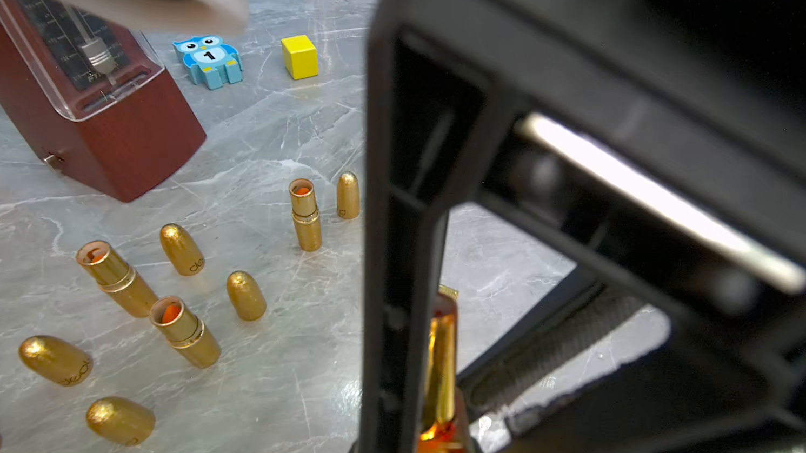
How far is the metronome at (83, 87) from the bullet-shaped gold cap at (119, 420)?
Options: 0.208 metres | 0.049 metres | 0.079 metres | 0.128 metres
0.208 metres
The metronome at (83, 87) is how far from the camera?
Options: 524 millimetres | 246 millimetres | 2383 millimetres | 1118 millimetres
246 millimetres
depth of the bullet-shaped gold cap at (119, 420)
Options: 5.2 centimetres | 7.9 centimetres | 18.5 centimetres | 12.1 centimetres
18.5 centimetres
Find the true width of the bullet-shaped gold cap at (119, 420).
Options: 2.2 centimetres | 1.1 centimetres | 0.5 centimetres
2.2 centimetres
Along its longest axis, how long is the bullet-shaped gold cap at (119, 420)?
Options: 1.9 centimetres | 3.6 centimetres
3.6 centimetres
